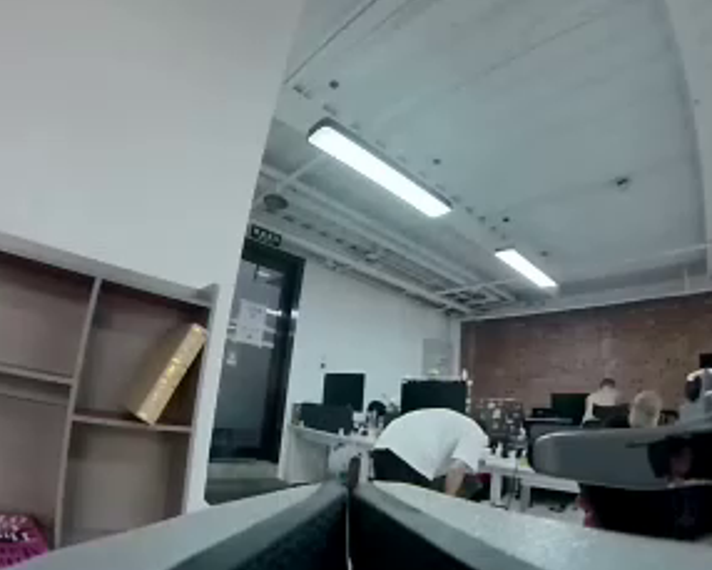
Which is closer: the spot at (474, 299), the spot at (623, 362)? the spot at (623, 362)
How far away from the viewer does the tan book sit? If it isn't there, say "not visible". 0.70 m
